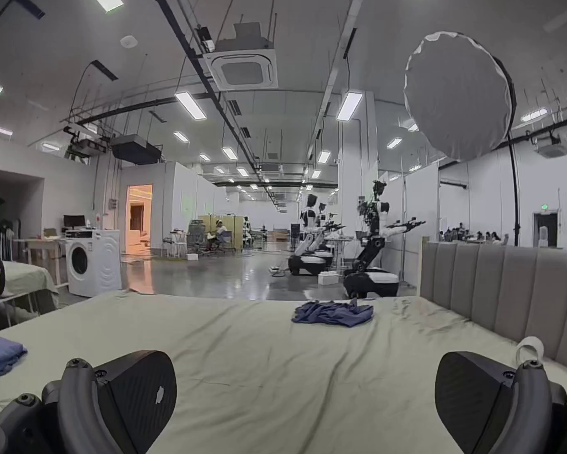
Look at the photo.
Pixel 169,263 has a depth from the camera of 225 in.
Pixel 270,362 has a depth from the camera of 24 in.
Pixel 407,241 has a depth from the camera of 134 in.
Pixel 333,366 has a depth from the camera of 23 in.
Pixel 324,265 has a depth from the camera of 171 in.
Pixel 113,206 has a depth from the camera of 269 in.
